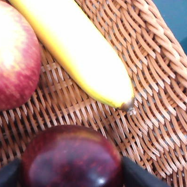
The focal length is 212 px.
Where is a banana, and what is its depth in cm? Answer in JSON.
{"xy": [77, 52], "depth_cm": 14.8}
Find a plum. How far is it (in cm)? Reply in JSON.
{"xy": [70, 175], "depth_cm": 9.7}
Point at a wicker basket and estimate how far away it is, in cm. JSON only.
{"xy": [180, 117], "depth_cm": 14.2}
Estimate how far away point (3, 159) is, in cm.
16.3
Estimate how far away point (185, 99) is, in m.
0.14
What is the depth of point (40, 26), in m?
0.15
